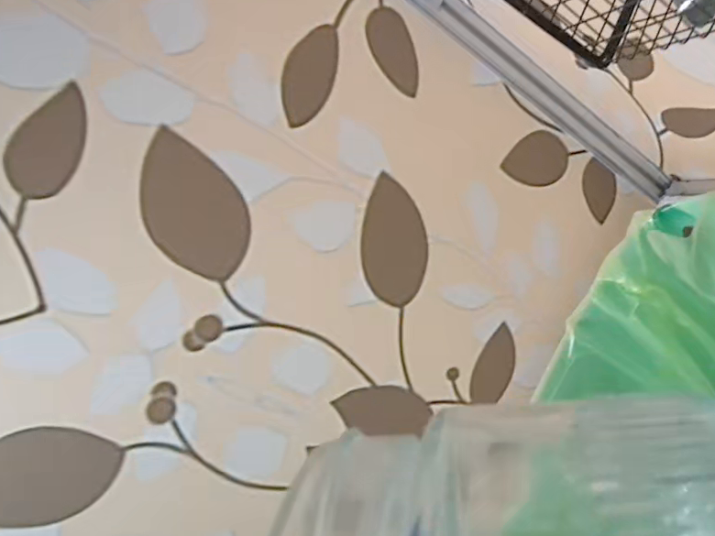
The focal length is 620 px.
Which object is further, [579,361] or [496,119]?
[496,119]

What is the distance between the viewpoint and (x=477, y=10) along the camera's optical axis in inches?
28.51

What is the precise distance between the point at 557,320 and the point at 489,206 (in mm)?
177

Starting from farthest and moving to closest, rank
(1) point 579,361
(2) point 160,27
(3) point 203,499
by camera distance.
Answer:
(3) point 203,499, (2) point 160,27, (1) point 579,361

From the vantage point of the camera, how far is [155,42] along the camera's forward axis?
2.415 ft

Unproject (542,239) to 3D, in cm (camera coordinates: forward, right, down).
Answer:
(80.1, 24.7, -3.6)

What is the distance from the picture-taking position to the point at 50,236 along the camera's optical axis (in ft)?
2.450

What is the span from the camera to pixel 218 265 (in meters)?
0.763

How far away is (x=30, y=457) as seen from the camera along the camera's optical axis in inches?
30.14

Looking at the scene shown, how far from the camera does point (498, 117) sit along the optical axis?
2.553 feet

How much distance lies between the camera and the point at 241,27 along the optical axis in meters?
0.741

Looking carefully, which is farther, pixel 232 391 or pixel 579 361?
pixel 232 391

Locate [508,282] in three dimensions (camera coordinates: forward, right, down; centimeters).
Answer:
(80.1, 20.0, 1.8)

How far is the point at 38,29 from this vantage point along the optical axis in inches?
28.62

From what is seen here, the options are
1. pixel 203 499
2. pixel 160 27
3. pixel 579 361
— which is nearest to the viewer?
pixel 579 361

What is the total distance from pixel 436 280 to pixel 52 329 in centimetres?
38.8

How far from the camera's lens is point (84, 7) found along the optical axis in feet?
2.389

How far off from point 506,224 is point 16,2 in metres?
0.524

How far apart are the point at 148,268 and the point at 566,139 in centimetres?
50.6

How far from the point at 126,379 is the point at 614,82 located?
0.606 m

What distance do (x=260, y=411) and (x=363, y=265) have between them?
193 millimetres

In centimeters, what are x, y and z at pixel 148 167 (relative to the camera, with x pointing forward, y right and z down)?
(74.7, -19.4, -9.6)

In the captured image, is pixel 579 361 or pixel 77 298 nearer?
pixel 579 361
